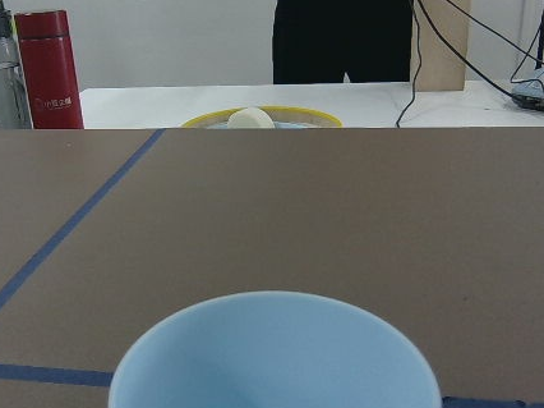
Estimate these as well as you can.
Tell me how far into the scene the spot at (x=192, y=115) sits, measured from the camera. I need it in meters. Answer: 1.102m
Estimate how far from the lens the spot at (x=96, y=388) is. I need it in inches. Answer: 10.7in
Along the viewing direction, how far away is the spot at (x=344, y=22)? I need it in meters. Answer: 1.531m
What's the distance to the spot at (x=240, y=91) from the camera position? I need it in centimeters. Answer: 126.6cm
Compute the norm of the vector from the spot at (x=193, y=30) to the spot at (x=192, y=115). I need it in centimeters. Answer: 148.8cm
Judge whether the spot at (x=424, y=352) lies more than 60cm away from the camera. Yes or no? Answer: no
